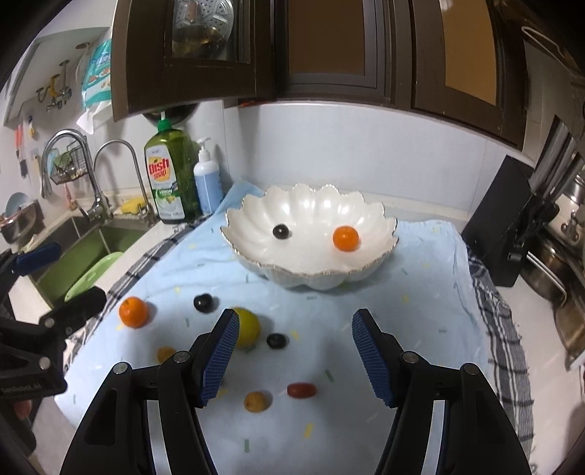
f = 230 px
The scalloped bowl at pixel x=256, y=252 appears at a camera distance of 14.5 inches.
Measured from the camera, the farther of pixel x=425, y=117 and pixel x=380, y=339 is pixel x=425, y=117.
From the lens, pixel x=215, y=157 is about 19.0 inches away.
The distance from the camera to pixel x=189, y=118 is 16.9 inches.
Measured from the camera, the farther of pixel x=238, y=196 and pixel x=397, y=359 is pixel x=238, y=196.
The estimated depth of pixel x=261, y=270 from the camera is 11.0 inches.
Taking depth into account, pixel x=397, y=359 and pixel x=425, y=117 are 19.1 inches apart.
